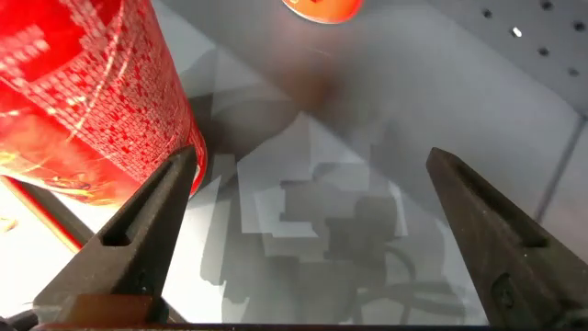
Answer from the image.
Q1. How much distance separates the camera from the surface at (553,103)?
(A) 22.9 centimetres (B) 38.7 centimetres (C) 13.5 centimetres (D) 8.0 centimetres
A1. (A)

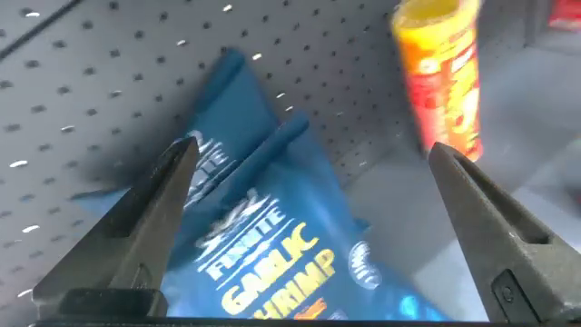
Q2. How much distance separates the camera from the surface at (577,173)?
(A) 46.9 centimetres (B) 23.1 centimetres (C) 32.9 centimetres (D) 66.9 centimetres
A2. (C)

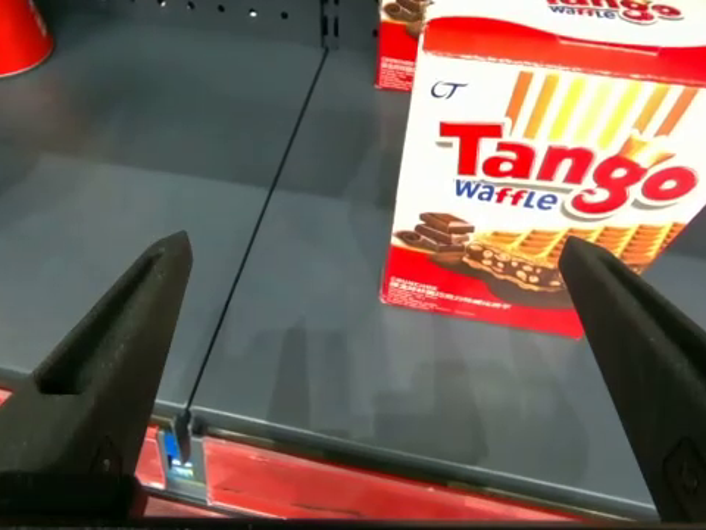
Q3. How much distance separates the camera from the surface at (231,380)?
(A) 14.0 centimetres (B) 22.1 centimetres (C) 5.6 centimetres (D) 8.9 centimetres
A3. (B)

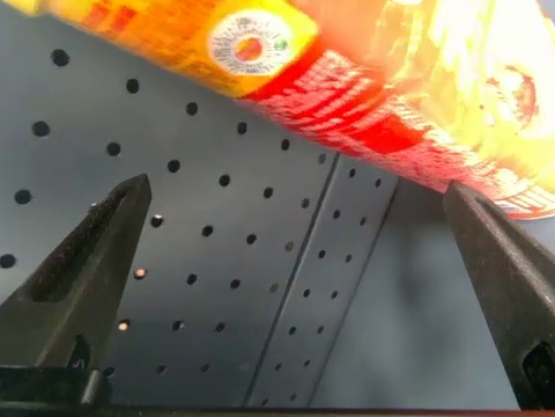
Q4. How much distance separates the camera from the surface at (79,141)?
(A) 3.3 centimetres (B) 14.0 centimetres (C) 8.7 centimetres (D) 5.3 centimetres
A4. (B)

